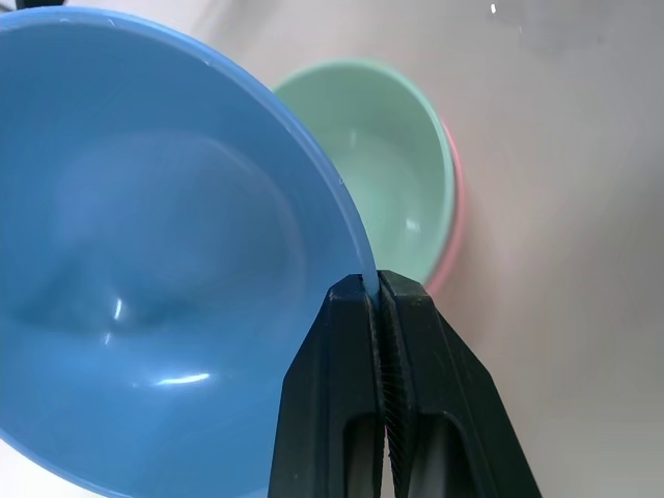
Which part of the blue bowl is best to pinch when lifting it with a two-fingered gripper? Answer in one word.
Rim
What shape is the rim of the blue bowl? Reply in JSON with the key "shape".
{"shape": "round"}
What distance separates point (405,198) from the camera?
8.5 inches
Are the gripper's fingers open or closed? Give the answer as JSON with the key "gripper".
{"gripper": "closed"}
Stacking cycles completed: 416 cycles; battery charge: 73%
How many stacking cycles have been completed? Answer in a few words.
416 cycles
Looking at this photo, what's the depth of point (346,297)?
3.0 inches
